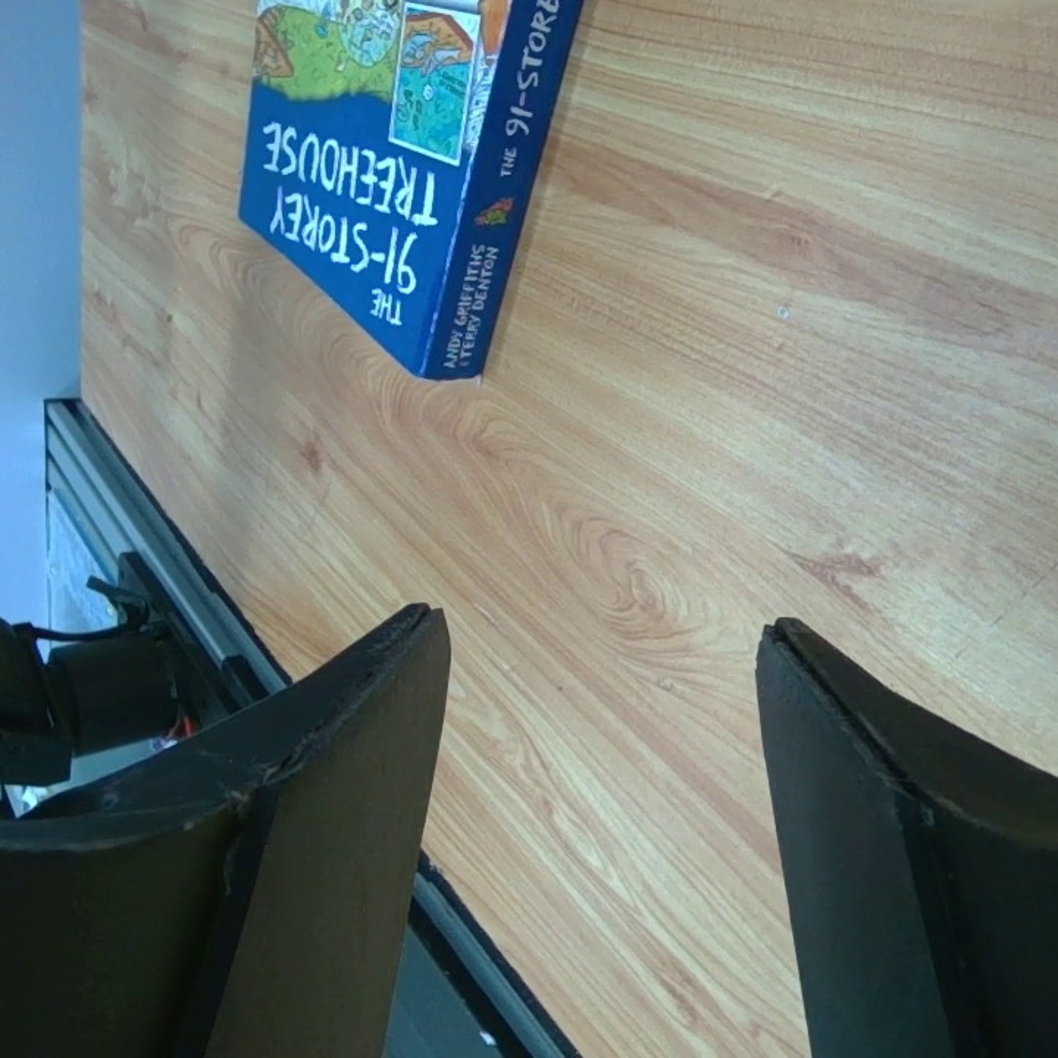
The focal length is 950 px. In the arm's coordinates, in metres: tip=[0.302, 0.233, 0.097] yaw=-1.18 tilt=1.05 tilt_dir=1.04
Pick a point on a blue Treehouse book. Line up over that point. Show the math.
Blue Treehouse book: pixel (404, 90)
Going straight down, the gripper lands at: (880, 570)
Offset right in the picture: about -0.140 m
Offset up in the picture: about 0.128 m
Picture right, in the arm's axes = (cos(yaw), sin(yaw)) = (cos(-1.18), sin(-1.18)) = (0.381, -0.925)
Picture up, in the arm's axes = (-sin(yaw), cos(yaw)) = (0.925, 0.381)
Move = offset right * picture right + offset up * picture up = -0.140 * (0.381, -0.925) + 0.128 * (0.925, 0.381) = (0.065, 0.178) m
Target = tip + move = (0.302, 0.233) + (0.065, 0.178) = (0.367, 0.411) m
Distance to move = sqrt(0.065^2 + 0.178^2) = 0.189 m
Lined up to begin with (within 0.02 m)? 0.189 >= 0.02, so no
